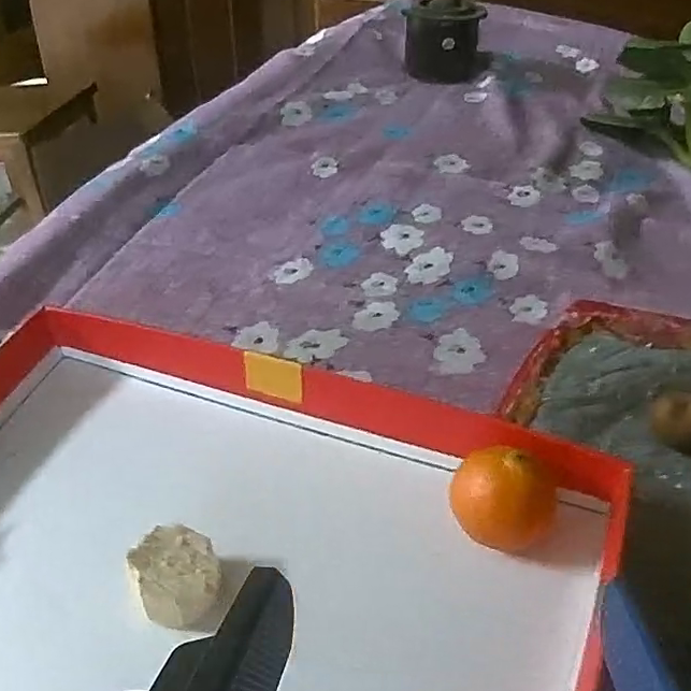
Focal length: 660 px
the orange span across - 4 cm
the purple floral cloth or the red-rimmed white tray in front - The red-rimmed white tray
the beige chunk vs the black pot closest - The beige chunk
